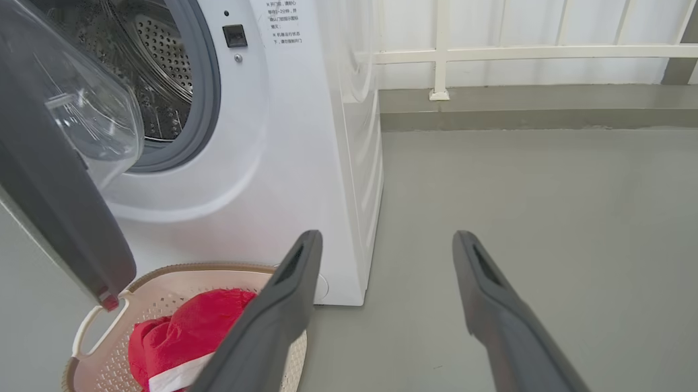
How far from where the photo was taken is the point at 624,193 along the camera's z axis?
78.9 centimetres

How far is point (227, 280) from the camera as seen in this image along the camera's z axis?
0.568 metres

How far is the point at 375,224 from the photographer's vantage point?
0.772m

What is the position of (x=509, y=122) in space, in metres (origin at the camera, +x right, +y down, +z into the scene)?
(0.553, -0.257, 1.119)

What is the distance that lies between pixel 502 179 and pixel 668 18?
2.839ft

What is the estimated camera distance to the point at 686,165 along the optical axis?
84.9 cm

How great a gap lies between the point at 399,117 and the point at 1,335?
1175 millimetres

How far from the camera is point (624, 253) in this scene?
2.091ft

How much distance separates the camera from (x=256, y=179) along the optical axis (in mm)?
460

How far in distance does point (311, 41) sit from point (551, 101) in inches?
42.63

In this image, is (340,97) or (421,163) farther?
(421,163)

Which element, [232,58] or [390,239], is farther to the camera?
[390,239]

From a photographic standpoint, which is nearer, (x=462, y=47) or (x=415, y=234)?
(x=415, y=234)

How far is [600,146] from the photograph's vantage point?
98.4 cm

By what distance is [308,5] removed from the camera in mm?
330

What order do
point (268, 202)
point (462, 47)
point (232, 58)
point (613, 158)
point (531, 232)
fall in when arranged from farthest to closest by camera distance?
point (462, 47) → point (613, 158) → point (531, 232) → point (268, 202) → point (232, 58)

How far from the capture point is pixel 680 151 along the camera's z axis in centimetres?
90.6

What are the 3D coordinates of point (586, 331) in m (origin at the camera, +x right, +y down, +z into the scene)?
(0.402, 0.230, 0.516)

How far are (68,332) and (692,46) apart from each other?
6.415 ft

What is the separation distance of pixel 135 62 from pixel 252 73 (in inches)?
21.88

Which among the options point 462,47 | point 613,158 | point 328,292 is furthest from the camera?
point 462,47

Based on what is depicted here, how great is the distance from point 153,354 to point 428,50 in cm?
118.5

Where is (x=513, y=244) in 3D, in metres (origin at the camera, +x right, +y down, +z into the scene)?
(0.361, 0.107, 0.704)
